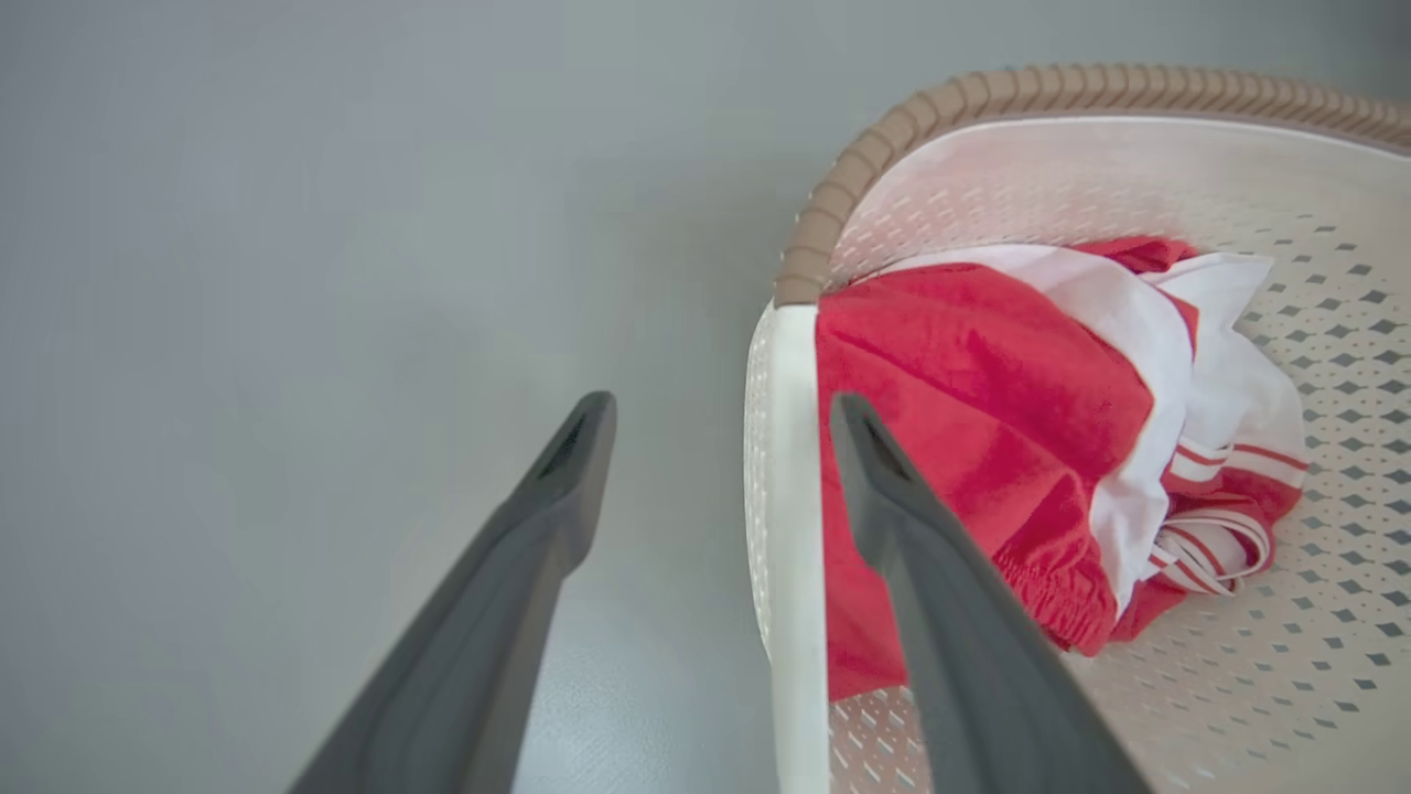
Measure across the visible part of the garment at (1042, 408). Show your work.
True size ≈ 14.9 cm
Edge pixels: (1018, 246), (1079, 649)
Size in pixels = √((1079 - 1018)² + (649 - 246)²) = 408 px
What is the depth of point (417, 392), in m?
0.251
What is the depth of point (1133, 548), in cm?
20.2
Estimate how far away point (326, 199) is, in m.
0.248
